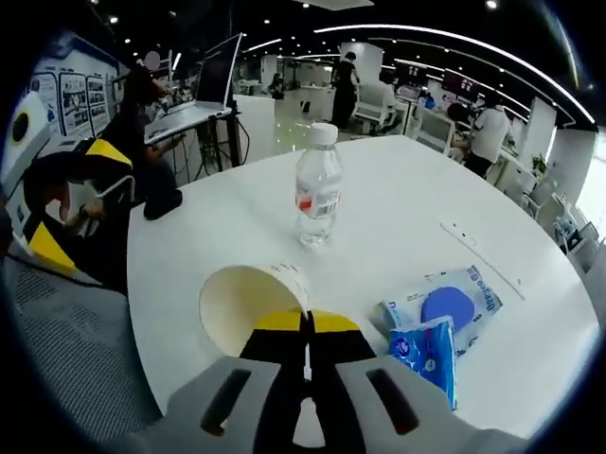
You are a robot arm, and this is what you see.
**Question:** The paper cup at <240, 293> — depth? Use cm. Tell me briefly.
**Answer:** Somewhere near 11.5 centimetres.

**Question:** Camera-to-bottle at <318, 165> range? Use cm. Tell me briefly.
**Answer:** Roughly 22.9 centimetres.

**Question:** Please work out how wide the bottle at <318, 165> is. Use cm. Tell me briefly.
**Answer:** Around 5.7 centimetres, I'd say.

